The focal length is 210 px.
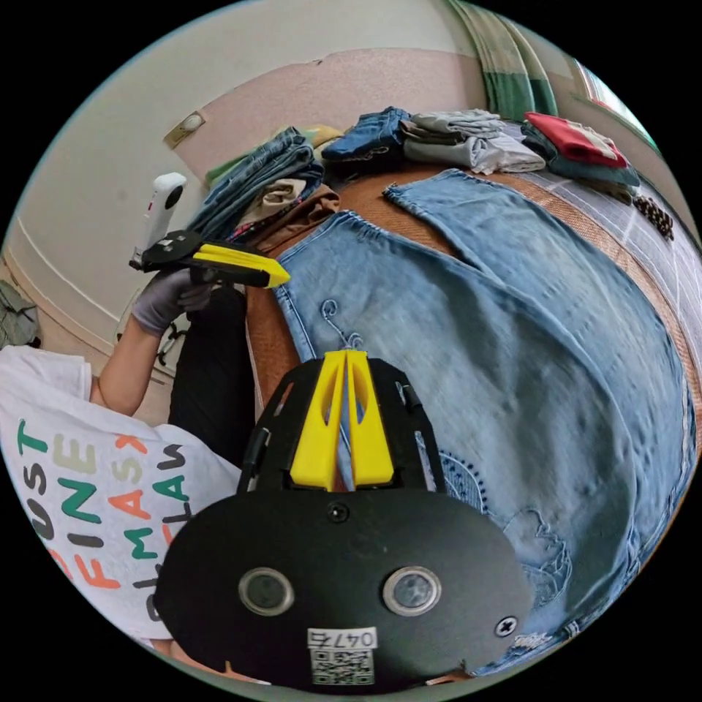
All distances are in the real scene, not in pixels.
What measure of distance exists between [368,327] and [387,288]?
0.197 feet

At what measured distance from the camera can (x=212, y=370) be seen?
0.37 meters

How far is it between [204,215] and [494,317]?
0.59 meters

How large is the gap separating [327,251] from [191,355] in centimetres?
36.1

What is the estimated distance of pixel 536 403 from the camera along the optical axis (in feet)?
0.46

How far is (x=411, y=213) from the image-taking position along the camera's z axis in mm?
329

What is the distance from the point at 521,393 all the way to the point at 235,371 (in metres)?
0.47

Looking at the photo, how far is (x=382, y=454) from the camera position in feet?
0.22

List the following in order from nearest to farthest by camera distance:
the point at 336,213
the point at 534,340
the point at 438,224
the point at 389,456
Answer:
the point at 389,456
the point at 534,340
the point at 438,224
the point at 336,213

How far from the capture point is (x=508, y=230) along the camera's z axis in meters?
0.23

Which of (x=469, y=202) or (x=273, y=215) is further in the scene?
(x=273, y=215)

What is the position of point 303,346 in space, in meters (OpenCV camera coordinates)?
(-0.062, -0.015, 0.257)

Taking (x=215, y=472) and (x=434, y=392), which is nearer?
(x=434, y=392)

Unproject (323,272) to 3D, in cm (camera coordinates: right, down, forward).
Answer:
(-4.7, -13.6, 31.1)

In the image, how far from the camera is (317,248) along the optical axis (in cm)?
34.8

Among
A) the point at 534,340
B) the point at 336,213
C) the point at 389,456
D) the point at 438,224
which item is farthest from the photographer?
the point at 336,213

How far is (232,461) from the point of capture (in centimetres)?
37.0

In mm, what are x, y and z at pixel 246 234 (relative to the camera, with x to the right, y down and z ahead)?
(-267, -308, 423)

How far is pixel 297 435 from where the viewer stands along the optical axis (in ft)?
0.24

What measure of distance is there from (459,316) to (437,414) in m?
0.11

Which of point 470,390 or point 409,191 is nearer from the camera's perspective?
point 470,390

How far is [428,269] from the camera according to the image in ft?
0.78

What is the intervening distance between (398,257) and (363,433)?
26.2 centimetres
